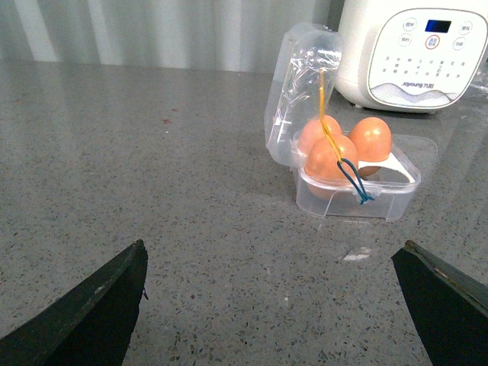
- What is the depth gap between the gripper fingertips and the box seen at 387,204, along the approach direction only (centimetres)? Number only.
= 12.8
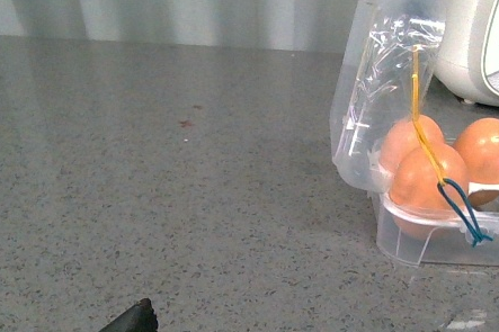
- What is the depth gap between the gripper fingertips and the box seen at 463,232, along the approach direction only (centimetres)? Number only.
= 12.4
